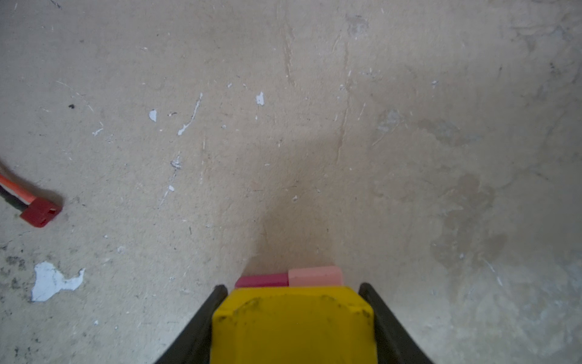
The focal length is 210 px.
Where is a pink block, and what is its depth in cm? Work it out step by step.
Position in the image: (322, 276)
Opposite edges: (288, 277), (342, 275)
Apparent size = sqrt((342 - 288)**2 + (277 - 275)**2) = 54 px
Physical size ~ 2.9 cm
Depth = focal length * physical size / apparent size = 210 * 2.9 / 54 = 11.3 cm
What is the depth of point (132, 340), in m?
0.118
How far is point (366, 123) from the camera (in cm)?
13.6
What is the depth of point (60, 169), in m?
0.130
